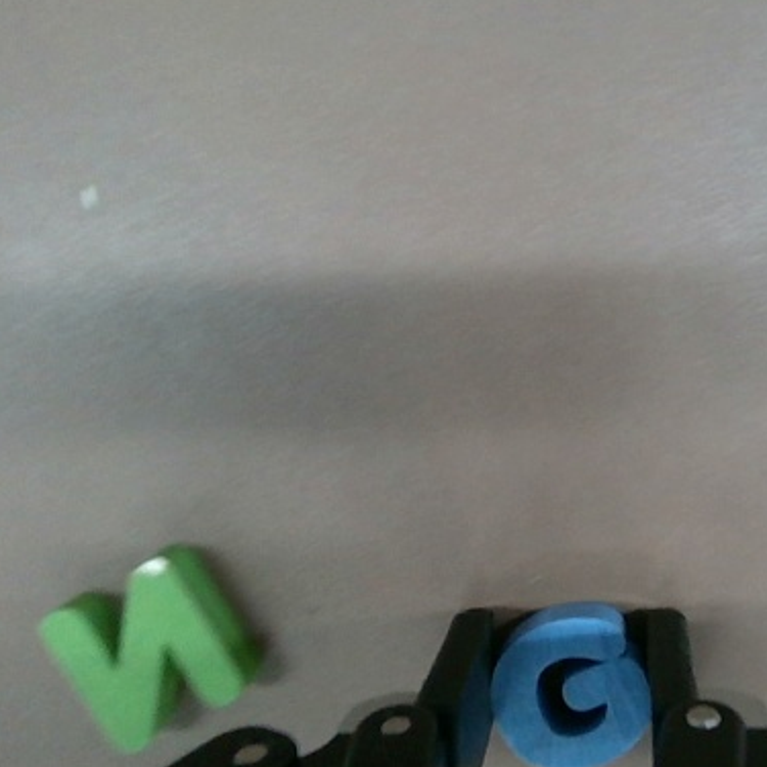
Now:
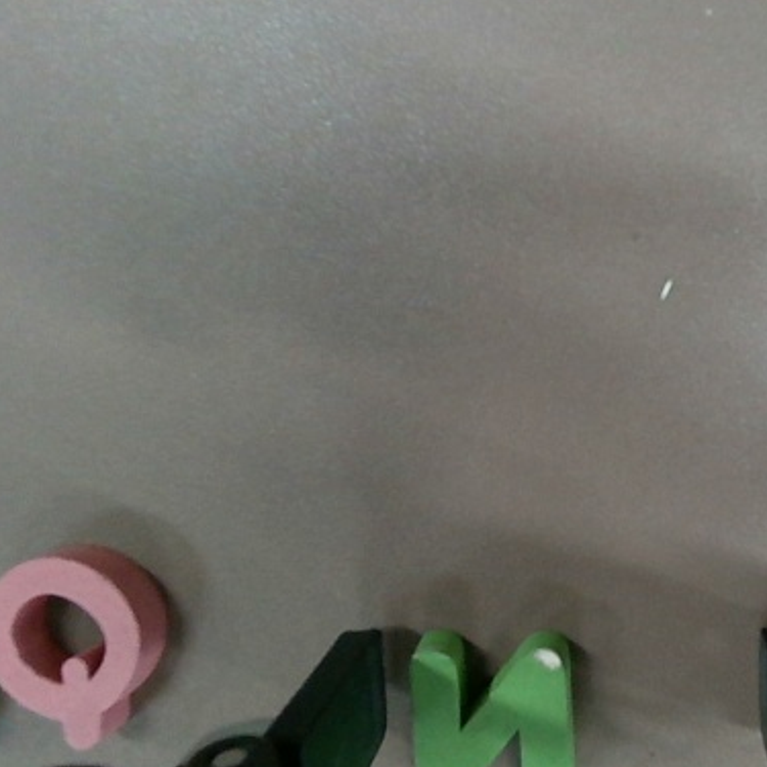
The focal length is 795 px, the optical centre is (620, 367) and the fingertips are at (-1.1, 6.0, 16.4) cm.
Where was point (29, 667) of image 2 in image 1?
out of view
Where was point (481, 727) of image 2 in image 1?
[132, 656]
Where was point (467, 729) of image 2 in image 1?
[120, 664]
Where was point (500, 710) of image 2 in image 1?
[138, 633]
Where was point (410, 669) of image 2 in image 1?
[42, 630]
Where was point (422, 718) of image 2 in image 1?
[77, 674]
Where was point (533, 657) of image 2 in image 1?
[141, 571]
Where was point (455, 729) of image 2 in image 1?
[109, 668]
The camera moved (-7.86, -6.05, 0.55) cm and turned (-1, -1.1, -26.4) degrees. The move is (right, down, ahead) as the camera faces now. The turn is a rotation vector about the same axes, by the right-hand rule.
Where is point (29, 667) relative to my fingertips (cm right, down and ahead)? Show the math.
Match in image 1: out of view, so can't triangulate
Estimated depth ~ 15.0 cm
Right of the camera ~ -11.3 cm
Down from the camera ~ 5.8 cm
Offset = (right, down, depth) - fingertips = (-11.3, 5.8, 15.0) - (-1.1, 6.0, 16.4) = (-10.2, -0.2, -1.4) cm
Would the fingertips close on that exact spot? no
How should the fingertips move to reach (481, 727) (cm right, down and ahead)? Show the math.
Match in image 1: (132, 656)
Lens distortion: small
Corrected for the turn = (132, 656) rotated by (1, 1.1, 26.4) degrees = (81, 398)
Shift in x = 81 - 481 = -400 px
Pixels from centre = 81 - 620 = -539 px
Depth = (focal length * move right - pixels from centre * move ahead) / shift = (795 * (-7.86) - (-539) * 0.55) / (-400) = (-6248.7 - (-296.45)) / (-400) = -5952.25 / (-400) = 14.9 cm
Right of the camera = (x - centre x) * depth / focal length = (481 - 620) * 14.9 / 795 = -2.6 cm
Down from the camera = (y - centre y) * depth / focal length = (727 - 367) * 14.9 / 795 = 6.7 cm
Offset = (right, down, depth) - fingertips = (-2.6, 6.7, 14.9) - (-1.1, 6.0, 16.4) = (-1.5, 0.7, -1.5) cm
Would the fingertips close on that exact spot? yes
